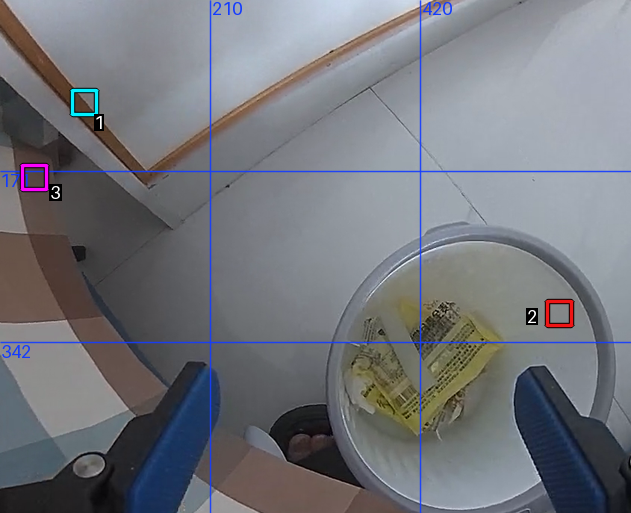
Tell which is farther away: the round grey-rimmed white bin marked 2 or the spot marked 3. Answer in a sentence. The more distant is the round grey-rimmed white bin marked 2.
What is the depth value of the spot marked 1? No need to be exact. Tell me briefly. About 27 centimetres from the camera.
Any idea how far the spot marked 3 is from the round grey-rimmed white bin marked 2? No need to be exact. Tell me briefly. About 39 centimetres, straight-line.
